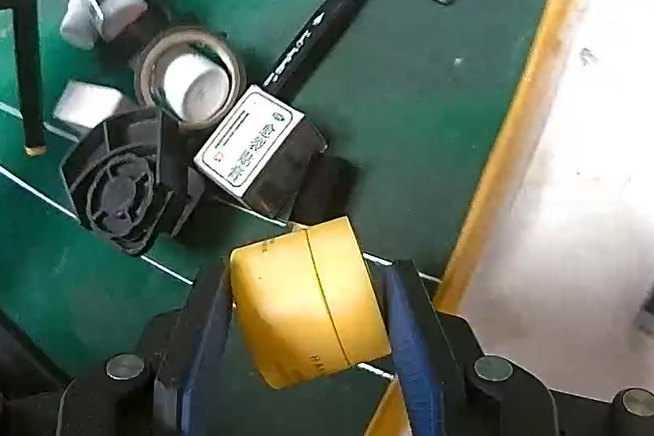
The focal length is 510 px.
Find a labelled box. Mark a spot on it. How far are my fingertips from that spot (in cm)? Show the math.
Where the fingertips would meet: pixel (309, 294), depth ~ 12.9 cm
Labelled box: pixel (259, 147), depth ~ 22.2 cm
Forward = object depth - fingertip depth = 22.2 - 12.9 = 9.3 cm
Right of the fingertips ~ -2.1 cm
Down from the fingertips ~ -4.0 cm
Straight-line distance = sqrt(forward**2 + right**2 + down**2) = sqrt(9.3**2 + (-2.1)**2 + (-4.0)**2) = 10.3 cm
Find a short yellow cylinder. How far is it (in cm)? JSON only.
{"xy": [312, 302], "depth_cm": 11.5}
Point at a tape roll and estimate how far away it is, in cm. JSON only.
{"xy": [189, 69], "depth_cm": 25.5}
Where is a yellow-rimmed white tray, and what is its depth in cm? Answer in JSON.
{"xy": [550, 11], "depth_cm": 18.1}
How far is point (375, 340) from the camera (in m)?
0.114
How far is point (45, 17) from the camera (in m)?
0.405
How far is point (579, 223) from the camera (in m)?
0.188
